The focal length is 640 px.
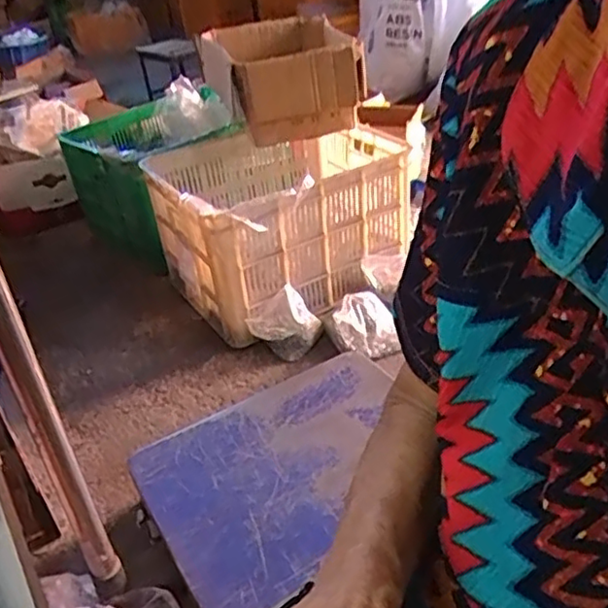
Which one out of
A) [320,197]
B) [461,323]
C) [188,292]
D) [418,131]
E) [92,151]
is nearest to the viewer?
[461,323]

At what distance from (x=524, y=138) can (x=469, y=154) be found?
0.082 feet

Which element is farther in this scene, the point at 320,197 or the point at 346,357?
the point at 320,197

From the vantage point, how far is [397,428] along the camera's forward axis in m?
0.349

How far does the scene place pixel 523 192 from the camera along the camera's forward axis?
21.7 cm

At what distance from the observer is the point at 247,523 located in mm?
1022

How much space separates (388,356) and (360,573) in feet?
4.302

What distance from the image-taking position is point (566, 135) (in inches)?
8.17

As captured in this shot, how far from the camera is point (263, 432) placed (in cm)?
119.3

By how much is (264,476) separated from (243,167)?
108.1 centimetres

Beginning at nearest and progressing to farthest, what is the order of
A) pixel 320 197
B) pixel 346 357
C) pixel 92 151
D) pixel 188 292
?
pixel 346 357 < pixel 320 197 < pixel 188 292 < pixel 92 151

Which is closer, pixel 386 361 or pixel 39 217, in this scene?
pixel 386 361

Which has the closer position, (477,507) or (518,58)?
(518,58)

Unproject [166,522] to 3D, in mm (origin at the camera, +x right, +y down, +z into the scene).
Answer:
(-223, 355, 1045)

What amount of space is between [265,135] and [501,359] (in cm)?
146.5

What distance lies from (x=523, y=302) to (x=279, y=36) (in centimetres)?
193.1

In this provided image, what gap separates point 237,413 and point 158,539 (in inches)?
10.39

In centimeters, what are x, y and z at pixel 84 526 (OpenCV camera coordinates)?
(-31.9, 32.4, 93.3)

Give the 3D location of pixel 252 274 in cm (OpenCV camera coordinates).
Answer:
(-12.4, -7.1, 153.7)

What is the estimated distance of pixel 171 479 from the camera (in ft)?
3.685

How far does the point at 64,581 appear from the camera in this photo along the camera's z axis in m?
1.081

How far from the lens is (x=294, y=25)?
2031 mm

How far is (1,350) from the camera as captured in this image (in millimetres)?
775
